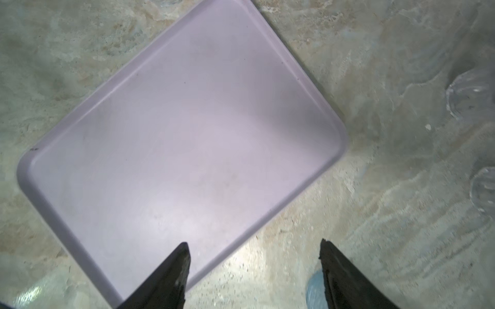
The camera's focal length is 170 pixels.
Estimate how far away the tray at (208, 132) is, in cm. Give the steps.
Physical size ≈ 39.7 cm
Edges: (68, 251), (295, 61)
Apparent size = sqrt((295 - 68)^2 + (251 - 61)^2) = 296 px
Depth = focal length * physical size / apparent size = 170 * 39.7 / 296 = 22.8 cm
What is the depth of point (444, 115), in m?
0.243
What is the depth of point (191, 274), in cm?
23.9
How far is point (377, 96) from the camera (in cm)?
24.2
